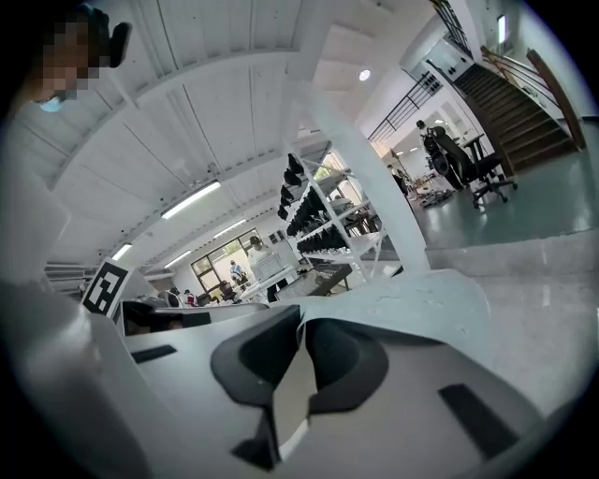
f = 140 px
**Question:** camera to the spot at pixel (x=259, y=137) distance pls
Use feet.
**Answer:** 6.8 ft

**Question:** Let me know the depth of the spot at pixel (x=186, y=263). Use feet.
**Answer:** 13.5 ft

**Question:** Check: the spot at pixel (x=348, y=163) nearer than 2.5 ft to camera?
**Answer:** no

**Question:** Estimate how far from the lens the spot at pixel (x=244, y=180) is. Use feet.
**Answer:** 9.9 ft

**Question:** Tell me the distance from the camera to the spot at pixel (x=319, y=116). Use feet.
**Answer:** 4.1 ft

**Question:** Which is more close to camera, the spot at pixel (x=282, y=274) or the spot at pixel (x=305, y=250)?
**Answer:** the spot at pixel (x=282, y=274)

